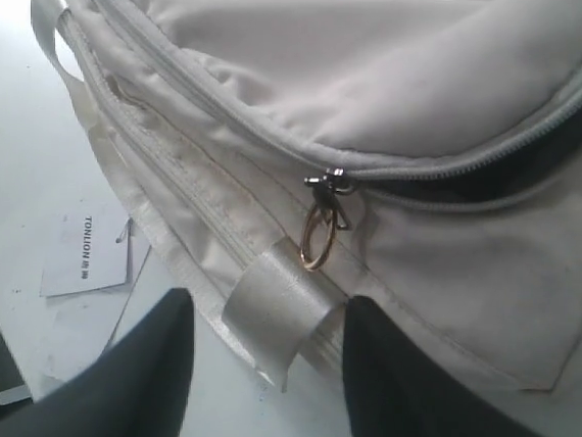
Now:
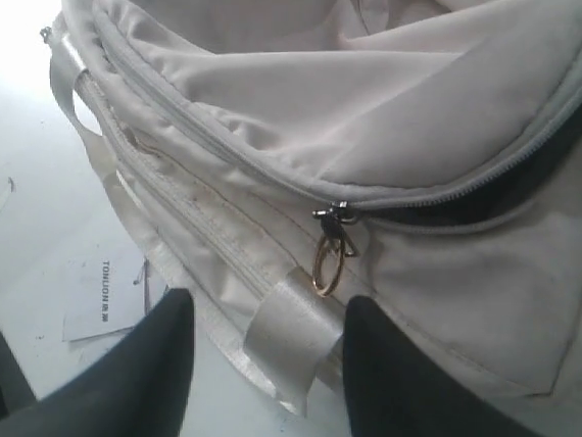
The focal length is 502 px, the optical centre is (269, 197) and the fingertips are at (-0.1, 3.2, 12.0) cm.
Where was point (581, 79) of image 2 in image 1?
out of view
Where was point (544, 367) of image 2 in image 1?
[547, 362]
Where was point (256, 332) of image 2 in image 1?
[237, 303]
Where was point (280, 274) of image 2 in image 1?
[266, 243]
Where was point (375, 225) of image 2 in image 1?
[372, 196]
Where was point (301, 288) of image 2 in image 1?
[288, 260]
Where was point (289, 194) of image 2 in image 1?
[280, 157]
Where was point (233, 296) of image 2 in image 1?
[215, 263]
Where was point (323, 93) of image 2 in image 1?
[325, 45]
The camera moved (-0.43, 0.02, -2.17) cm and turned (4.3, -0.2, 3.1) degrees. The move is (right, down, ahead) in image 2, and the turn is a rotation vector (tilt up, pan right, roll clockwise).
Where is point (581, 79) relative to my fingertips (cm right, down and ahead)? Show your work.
Same point in image 1: out of view, so can't triangulate
Depth by eye ≈ 18.6 cm
Right of the camera ≈ 11.4 cm
Down from the camera ≈ -4.3 cm
From the fingertips = (right, down, depth) - fingertips = (11.4, -4.3, 18.6) - (-0.1, 3.2, 12.0) = (11.5, -7.5, 6.6) cm
Between the fingers? no
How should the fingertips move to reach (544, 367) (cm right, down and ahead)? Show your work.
Same point in image 1: (547, 362)
Lens distortion: small
Without the rotation = (547, 362) rotated by (-4.3, 0.2, -3.1) degrees = (567, 389)
Parallax in x = 567 - 544 = 23 px
Pixels from centre = 567 - 269 = 298 px
Depth = (focal length × move right - pixels from centre × move ahead) / parallax = (502 × (-0.43) - 298 × (-2.17)) / 23 = (-215.86 - (-646.66)) / 23 = 430.8 / 23 = 18.7 cm
Right of the camera ≈ 10.1 cm
Down from the camera ≈ 6.2 cm
From the fingertips = (right, down, depth) - fingertips = (10.1, 6.2, 18.7) - (-0.1, 3.2, 12.0) = (10.2, 3.0, 6.7) cm
Between the fingers? no
